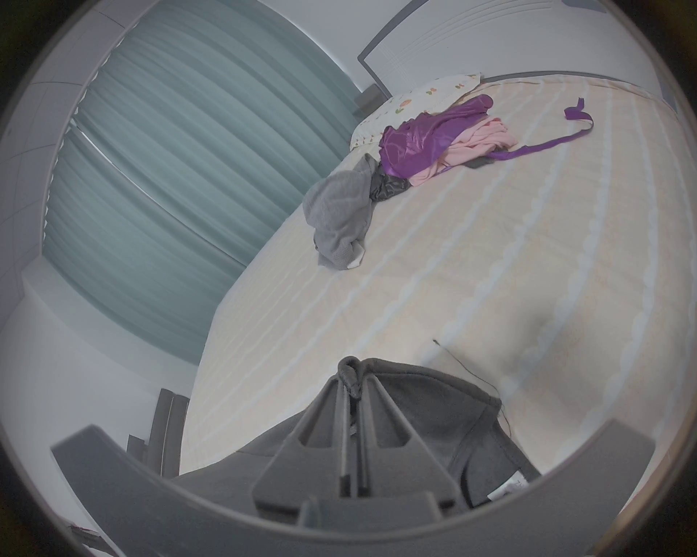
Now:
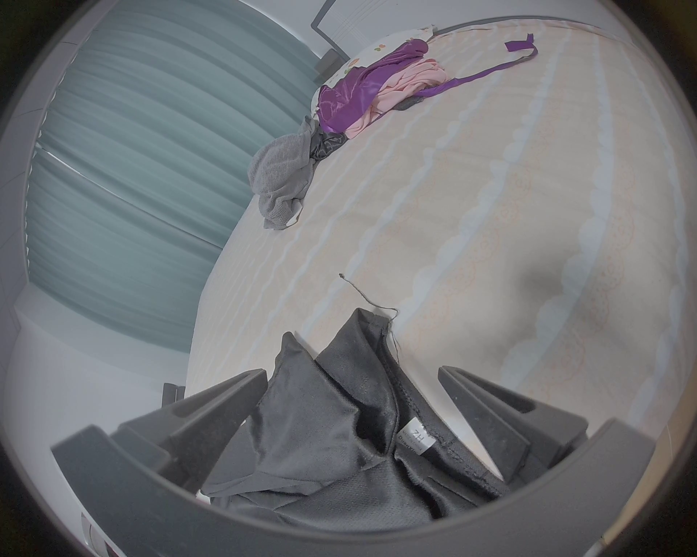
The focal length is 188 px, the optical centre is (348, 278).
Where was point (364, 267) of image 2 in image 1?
[464, 338]
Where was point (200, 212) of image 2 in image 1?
[228, 227]
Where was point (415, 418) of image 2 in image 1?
[517, 471]
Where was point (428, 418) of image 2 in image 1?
[526, 469]
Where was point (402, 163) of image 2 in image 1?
[490, 232]
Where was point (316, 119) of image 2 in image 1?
[376, 158]
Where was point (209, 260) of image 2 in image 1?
[228, 273]
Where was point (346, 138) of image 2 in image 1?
[410, 185]
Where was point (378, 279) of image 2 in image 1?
[481, 352]
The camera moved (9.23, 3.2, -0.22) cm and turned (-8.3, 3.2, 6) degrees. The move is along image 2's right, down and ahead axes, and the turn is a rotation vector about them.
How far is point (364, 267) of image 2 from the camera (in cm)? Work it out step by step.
Match in image 1: (464, 338)
Lens distortion: too large to triangulate
Estimated depth: about 17.4 cm
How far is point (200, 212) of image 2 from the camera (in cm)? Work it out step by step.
Match in image 1: (228, 227)
Lens distortion: too large to triangulate
Estimated depth: about 117.8 cm
